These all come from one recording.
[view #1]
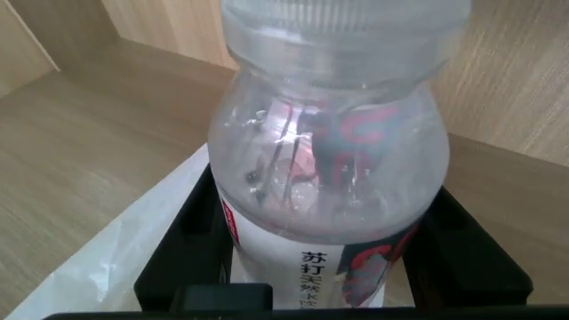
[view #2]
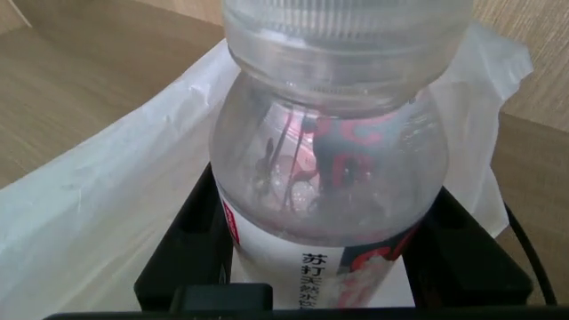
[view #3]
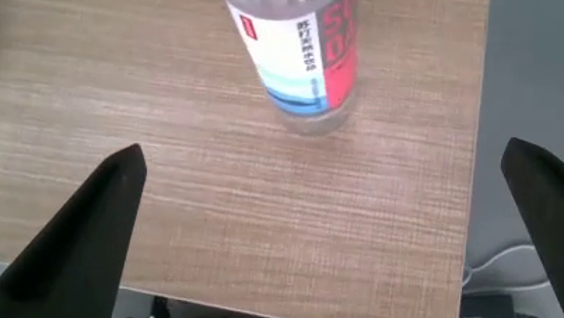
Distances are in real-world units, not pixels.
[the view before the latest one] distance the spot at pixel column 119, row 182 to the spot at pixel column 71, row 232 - 53 mm
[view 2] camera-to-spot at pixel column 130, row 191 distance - 254 mm
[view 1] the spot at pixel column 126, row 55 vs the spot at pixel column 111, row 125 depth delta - 153 mm
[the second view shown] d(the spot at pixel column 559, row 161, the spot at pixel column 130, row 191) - 392 mm
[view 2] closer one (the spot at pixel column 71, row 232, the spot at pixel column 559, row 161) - the spot at pixel column 71, row 232
